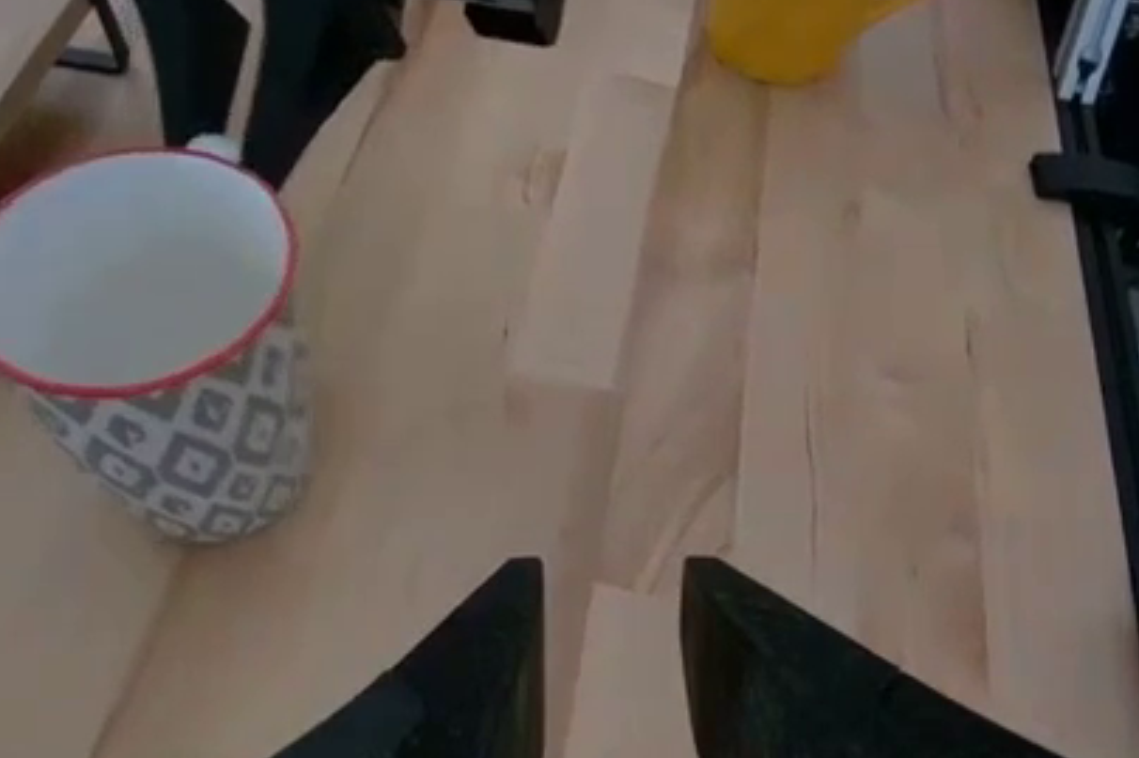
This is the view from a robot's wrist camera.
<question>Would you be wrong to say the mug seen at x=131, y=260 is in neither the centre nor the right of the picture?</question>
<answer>no</answer>
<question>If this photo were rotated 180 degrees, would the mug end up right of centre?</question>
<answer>yes</answer>
